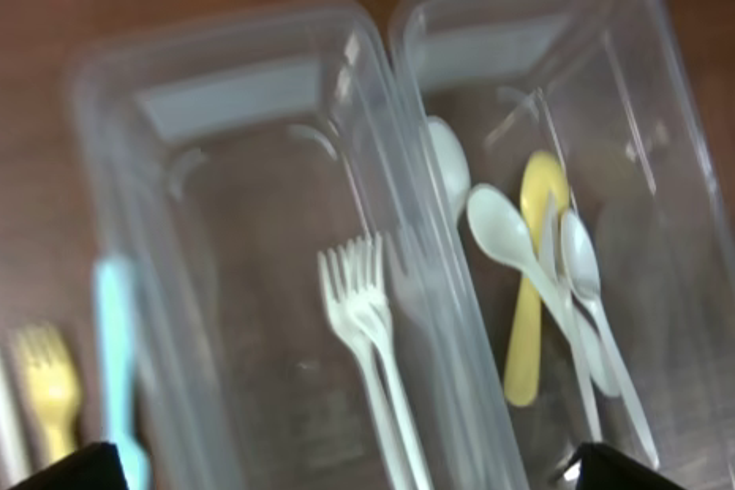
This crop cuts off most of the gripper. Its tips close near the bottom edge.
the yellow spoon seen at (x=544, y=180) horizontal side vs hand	right
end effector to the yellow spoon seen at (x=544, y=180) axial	25.0 cm
